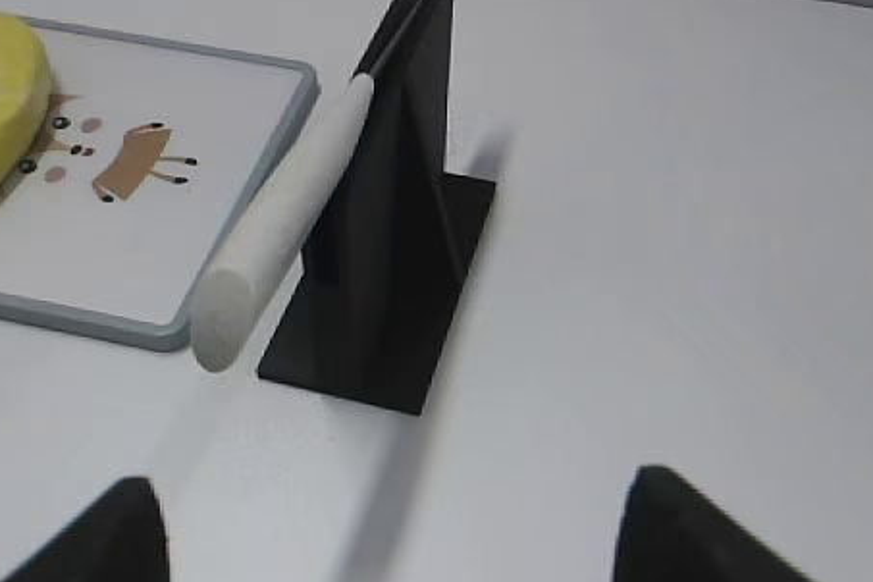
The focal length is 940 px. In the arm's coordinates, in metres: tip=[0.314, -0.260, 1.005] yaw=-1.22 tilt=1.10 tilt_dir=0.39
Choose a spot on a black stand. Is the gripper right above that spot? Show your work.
Black stand: at (380, 282)
Spot straight below the gripper: below the image
Error right in the image ≈ -0.014 m
Error up in the image ≈ 0.227 m
Image right, in the arm's axes = (cos(yaw), sin(yaw)) = (cos(-1.22), sin(-1.22)) = (0.344, -0.939)
Image up, in the arm's axes = (-sin(yaw), cos(yaw)) = (0.939, 0.344)
Move = error right · image right + error up · image up = -0.014 · (0.344, -0.939) + 0.227 · (0.939, 0.344) = (0.208, 0.091) m
New position = tip + move = (0.314, -0.260) + (0.208, 0.091) = (0.522, -0.169) m
Length of the move = √(0.208² + 0.091²) = 0.227 m
Lined up (within 0.02 m)? 0.227 ≥ 0.02, so no
